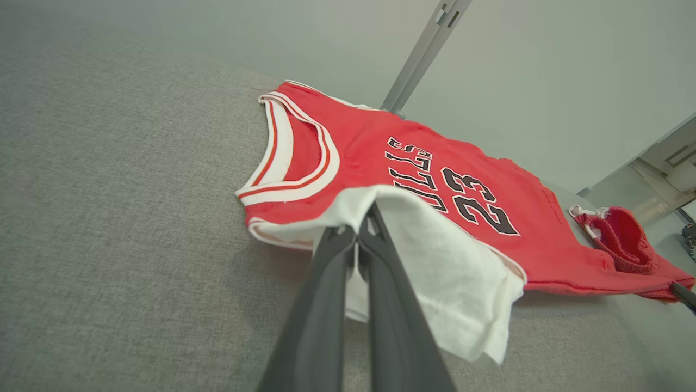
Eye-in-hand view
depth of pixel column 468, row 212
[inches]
About 11 in.
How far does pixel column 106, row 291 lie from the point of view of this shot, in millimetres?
About 120 mm.
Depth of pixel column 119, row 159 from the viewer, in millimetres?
About 165 mm.
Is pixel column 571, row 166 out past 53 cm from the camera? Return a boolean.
True
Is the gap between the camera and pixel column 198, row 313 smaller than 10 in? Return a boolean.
True
